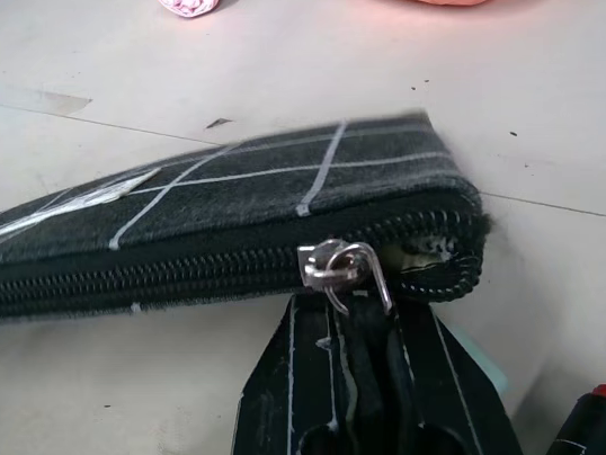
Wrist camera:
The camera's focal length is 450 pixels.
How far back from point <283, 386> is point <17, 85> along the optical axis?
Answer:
30.2 cm
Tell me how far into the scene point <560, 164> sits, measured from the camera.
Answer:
16.9 cm
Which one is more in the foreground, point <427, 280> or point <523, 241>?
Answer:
point <427, 280>
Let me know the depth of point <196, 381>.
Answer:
14.7 cm
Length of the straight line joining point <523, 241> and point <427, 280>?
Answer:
9.6 cm
